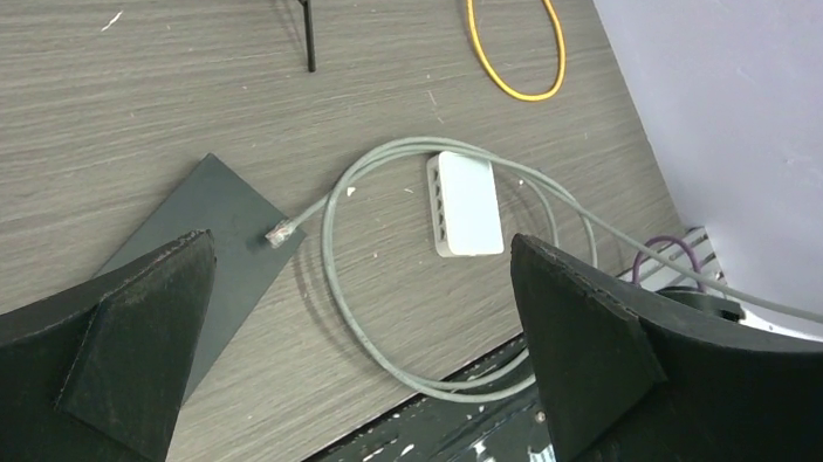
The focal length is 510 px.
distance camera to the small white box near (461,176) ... 50.8 centimetres
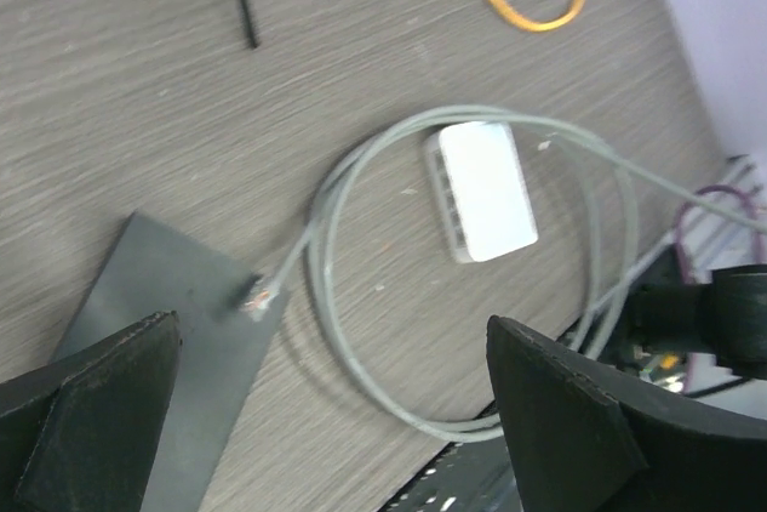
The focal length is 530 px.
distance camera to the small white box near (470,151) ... 39.3 centimetres
